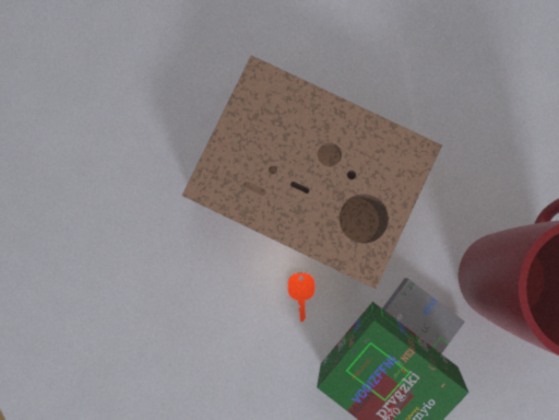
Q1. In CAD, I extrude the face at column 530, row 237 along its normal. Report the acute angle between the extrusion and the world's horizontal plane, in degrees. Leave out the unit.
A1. 1

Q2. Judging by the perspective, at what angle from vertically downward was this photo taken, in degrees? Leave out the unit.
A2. 4

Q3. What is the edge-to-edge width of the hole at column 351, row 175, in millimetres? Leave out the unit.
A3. 7

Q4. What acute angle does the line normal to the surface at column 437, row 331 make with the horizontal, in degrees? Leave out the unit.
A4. 90

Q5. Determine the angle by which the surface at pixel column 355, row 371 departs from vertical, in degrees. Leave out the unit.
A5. 75

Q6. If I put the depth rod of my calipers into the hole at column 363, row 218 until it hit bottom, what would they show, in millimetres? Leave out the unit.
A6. 36

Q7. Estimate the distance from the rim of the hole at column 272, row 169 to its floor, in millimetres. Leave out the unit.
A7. 5

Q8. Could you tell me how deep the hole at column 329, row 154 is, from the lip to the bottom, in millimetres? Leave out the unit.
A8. 10

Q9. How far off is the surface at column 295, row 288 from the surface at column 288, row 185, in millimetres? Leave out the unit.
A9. 98

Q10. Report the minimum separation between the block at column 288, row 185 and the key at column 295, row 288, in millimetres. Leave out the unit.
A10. 13

